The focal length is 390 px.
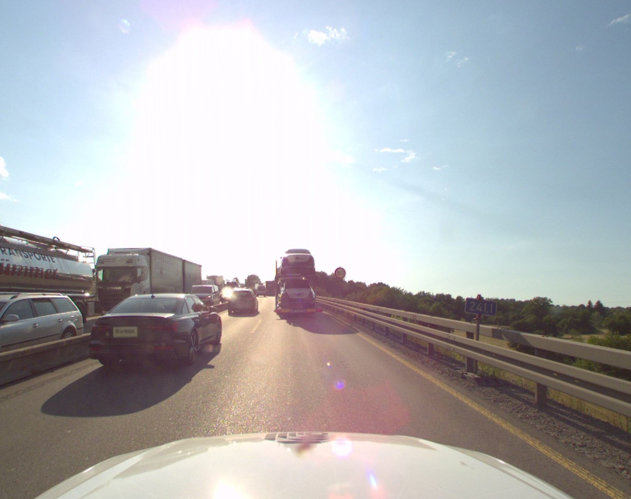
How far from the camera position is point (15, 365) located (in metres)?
6.16

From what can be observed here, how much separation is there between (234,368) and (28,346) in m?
4.41

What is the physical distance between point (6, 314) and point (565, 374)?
9247 millimetres

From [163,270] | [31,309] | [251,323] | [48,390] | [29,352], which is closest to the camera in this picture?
[48,390]

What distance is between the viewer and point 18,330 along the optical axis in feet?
23.8

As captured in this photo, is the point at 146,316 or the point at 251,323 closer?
the point at 146,316

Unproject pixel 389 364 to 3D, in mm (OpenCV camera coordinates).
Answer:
(1466, 2277, 7710)

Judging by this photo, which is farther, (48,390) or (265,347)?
(265,347)

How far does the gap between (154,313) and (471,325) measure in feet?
18.2

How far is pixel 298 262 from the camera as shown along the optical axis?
20127mm

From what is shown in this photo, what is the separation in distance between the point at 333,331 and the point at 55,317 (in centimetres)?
875

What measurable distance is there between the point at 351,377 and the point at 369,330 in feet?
25.0

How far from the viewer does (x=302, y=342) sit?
11.2 m

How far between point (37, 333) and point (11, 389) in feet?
8.32

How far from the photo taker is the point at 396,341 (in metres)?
11.4

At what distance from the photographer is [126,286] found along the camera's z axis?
20.3 meters

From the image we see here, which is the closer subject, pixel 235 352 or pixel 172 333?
pixel 172 333

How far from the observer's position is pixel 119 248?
22.6 m

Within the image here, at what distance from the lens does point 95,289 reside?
1689cm

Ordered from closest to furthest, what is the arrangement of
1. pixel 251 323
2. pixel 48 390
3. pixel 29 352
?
pixel 48 390 → pixel 29 352 → pixel 251 323

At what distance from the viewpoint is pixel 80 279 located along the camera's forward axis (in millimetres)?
15429

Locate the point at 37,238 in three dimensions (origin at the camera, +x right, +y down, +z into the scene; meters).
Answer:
(-9.67, -0.38, 13.00)

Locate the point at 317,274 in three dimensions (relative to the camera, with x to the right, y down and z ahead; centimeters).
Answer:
(5, 137, 2071)
